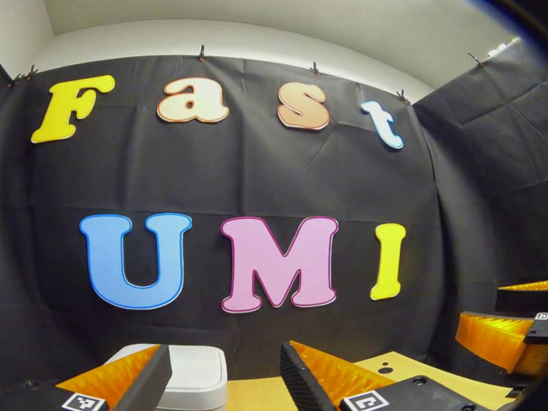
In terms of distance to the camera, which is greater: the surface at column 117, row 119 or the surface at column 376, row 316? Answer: the surface at column 376, row 316
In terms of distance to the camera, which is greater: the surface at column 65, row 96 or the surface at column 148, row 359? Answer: the surface at column 65, row 96
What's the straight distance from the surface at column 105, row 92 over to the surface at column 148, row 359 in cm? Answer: 93.1 centimetres
